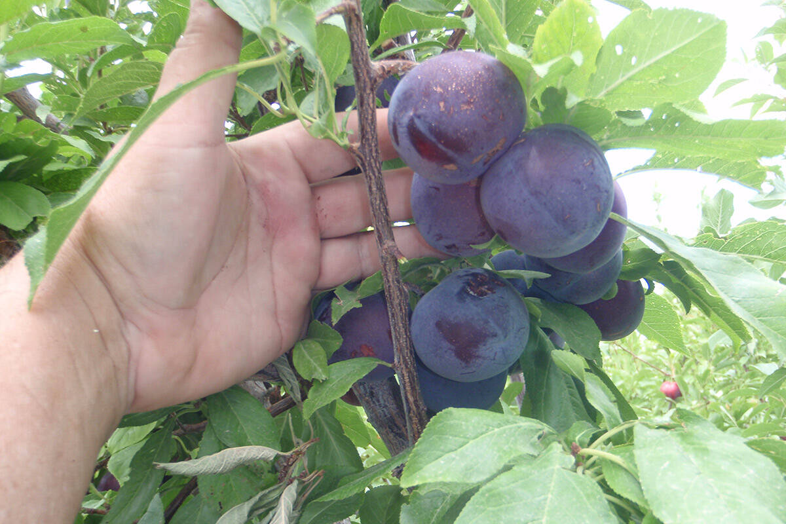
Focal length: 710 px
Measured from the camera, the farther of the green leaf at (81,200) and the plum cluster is the plum cluster.
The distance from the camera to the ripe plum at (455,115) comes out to 30.2 centimeters.
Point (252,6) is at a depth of 29.8 centimeters.
